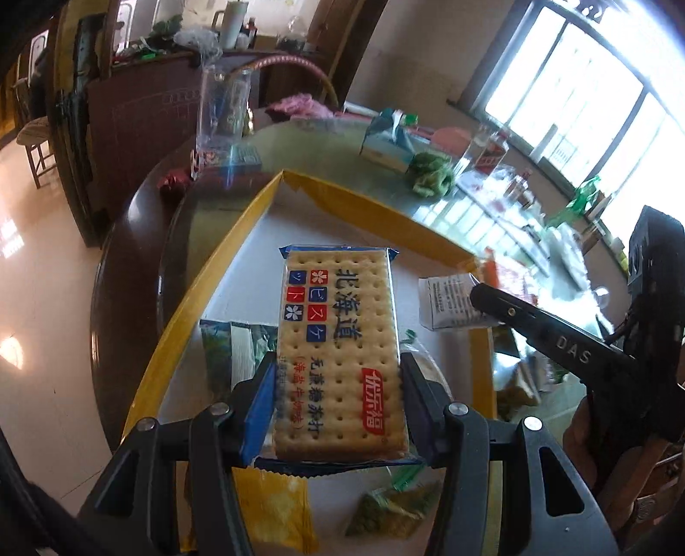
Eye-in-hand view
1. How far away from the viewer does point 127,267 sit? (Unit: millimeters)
203 mm
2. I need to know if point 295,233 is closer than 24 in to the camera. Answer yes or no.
yes
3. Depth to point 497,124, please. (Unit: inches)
24.2 in
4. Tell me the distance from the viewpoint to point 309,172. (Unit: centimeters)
35.0 cm
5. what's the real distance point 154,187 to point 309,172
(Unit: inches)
8.7 in
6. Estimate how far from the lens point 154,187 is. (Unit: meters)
0.277 m
